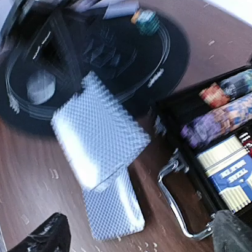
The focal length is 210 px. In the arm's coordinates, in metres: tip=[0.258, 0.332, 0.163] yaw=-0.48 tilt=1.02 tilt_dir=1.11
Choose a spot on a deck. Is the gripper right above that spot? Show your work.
Deck: pixel (113, 210)
Spot straight below the gripper: (145, 235)
Gap right in the picture ≈ -0.036 m
Gap up in the picture ≈ 0.030 m
Picture right, in the arm's axes = (cos(yaw), sin(yaw)) = (cos(-0.48), sin(-0.48)) = (0.887, -0.462)
Picture up, in the arm's axes = (-sin(yaw), cos(yaw)) = (0.462, 0.887)
Move = gap right * picture right + gap up * picture up = -0.036 * (0.887, -0.462) + 0.030 * (0.462, 0.887) = (-0.018, 0.043) m
New position = tip + move = (0.258, 0.332) + (-0.018, 0.043) = (0.240, 0.375) m
Length of the move = sqrt((-0.018)^2 + 0.043^2) = 0.047 m
Lined up (within 0.02 m)? 0.047 >= 0.02, so no
